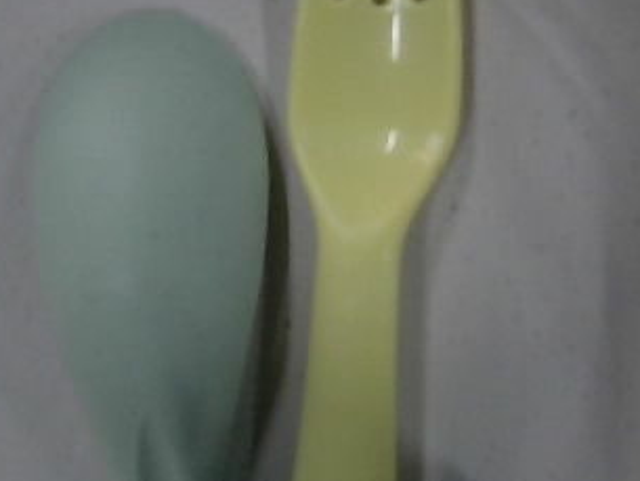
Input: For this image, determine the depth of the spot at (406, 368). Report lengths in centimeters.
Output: The camera is 15.6 cm from the spot at (406, 368).
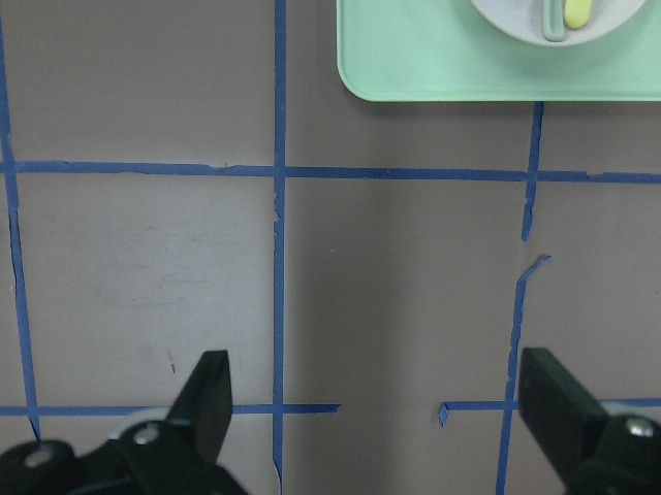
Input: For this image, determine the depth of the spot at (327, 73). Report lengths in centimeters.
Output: The camera is 42.8 cm from the spot at (327, 73).
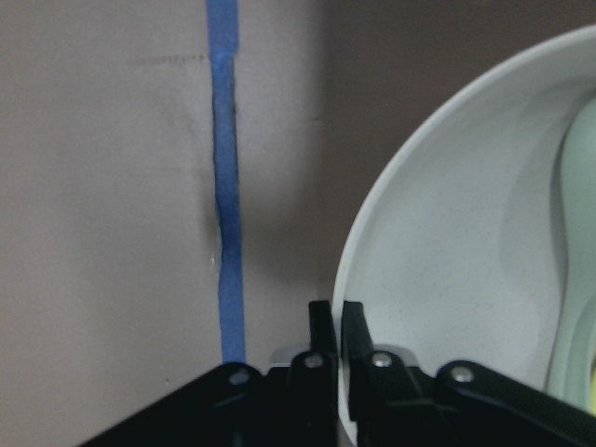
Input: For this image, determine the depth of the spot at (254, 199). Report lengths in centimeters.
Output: The camera is 16.9 cm from the spot at (254, 199).
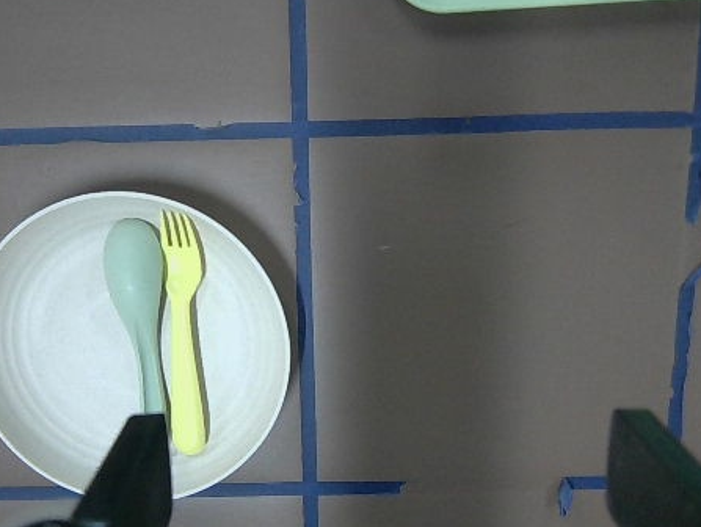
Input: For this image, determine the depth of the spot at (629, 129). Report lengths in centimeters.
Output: The camera is 43.9 cm from the spot at (629, 129).
